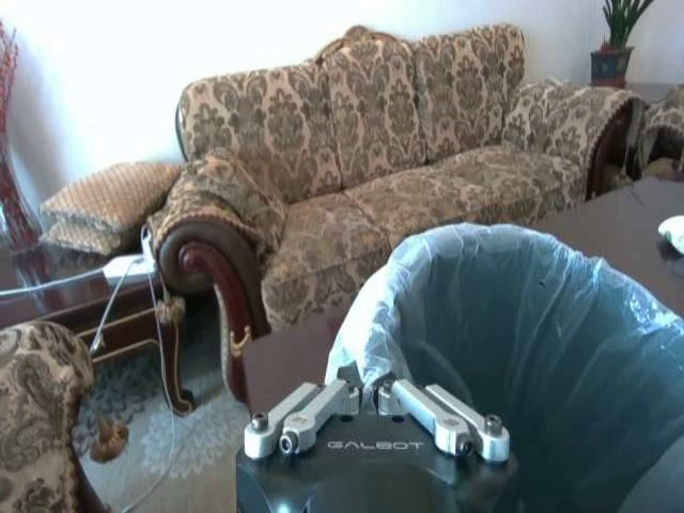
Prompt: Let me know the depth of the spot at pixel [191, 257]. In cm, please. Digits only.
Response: 122.7

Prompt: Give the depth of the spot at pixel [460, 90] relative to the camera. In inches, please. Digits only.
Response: 81.1

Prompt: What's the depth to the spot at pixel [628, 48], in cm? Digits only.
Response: 248.1

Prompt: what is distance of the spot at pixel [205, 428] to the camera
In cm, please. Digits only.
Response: 144.1

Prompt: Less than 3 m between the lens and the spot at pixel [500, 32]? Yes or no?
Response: Yes

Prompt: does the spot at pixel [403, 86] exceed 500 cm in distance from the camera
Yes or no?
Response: No

